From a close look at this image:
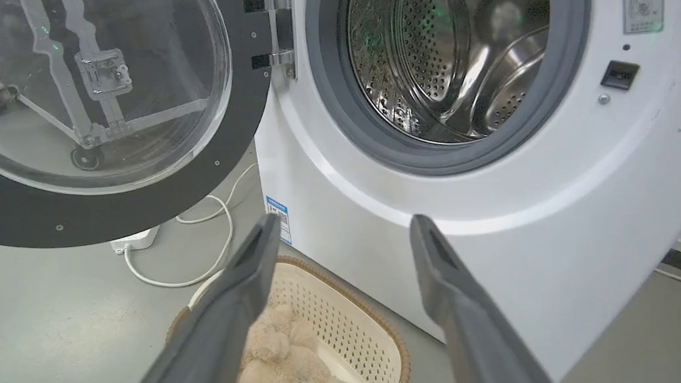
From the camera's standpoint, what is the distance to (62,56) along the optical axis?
13.15 inches

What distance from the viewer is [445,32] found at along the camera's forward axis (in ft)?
2.285

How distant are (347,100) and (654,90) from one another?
13.77 inches

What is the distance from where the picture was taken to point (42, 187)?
0.352 meters

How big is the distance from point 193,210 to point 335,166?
53.8cm

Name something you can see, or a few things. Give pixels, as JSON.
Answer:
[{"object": "looped cable", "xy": [231, 226]}, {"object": "white power strip", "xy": [136, 240]}]

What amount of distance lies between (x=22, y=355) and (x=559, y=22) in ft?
3.007

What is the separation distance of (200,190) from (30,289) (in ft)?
1.748

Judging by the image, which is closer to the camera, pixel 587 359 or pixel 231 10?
pixel 231 10

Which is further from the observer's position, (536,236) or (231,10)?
(231,10)

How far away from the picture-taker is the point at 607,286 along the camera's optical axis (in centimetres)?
33.1

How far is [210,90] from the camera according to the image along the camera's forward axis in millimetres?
452

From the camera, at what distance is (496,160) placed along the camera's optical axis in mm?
377

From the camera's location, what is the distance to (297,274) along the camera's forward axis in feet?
1.763

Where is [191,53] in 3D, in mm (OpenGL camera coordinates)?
(-191, 178, -420)

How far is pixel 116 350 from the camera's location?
0.551m

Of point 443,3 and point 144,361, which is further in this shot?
point 443,3

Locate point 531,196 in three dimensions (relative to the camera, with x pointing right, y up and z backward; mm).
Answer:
(212, -5, -361)
